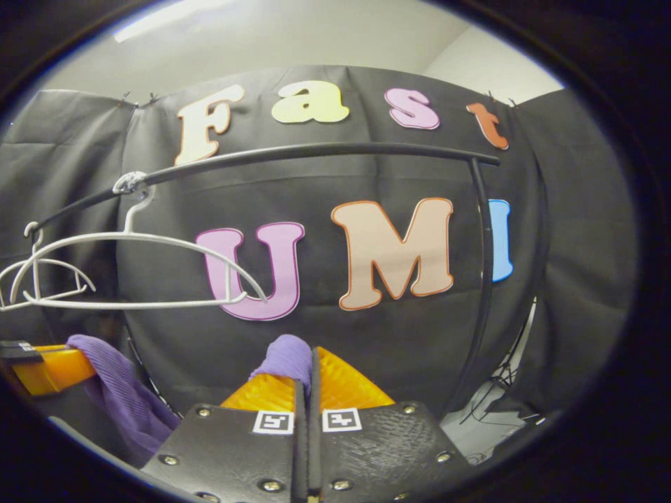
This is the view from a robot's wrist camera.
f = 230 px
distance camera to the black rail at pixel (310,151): 0.23 m
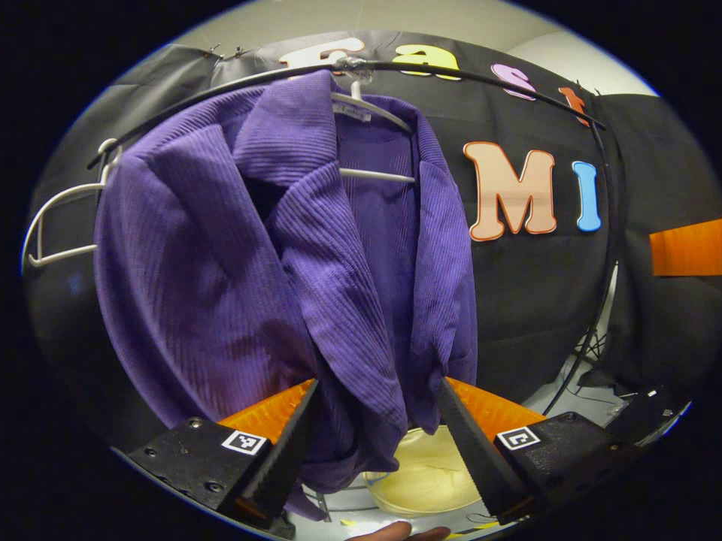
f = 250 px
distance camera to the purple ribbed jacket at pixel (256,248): 0.11 m
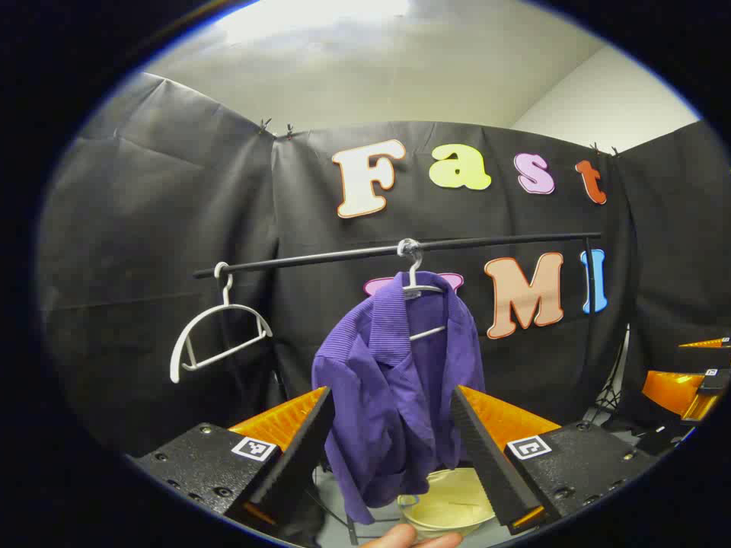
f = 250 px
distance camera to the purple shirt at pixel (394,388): 0.31 m
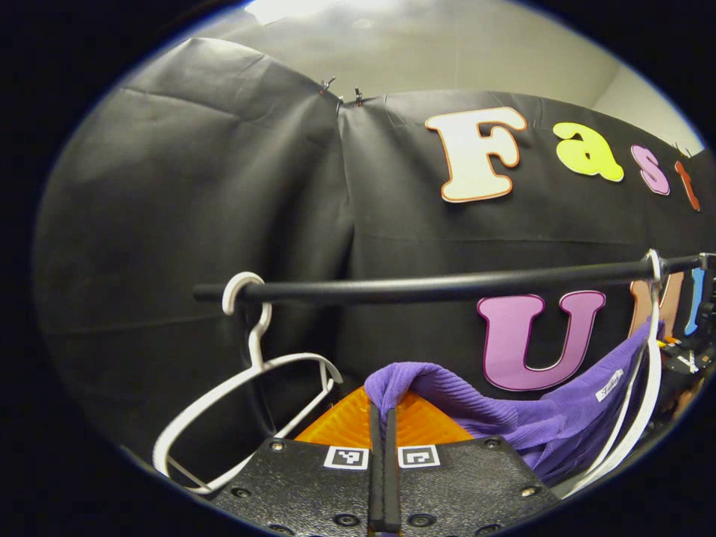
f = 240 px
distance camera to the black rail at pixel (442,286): 0.13 m
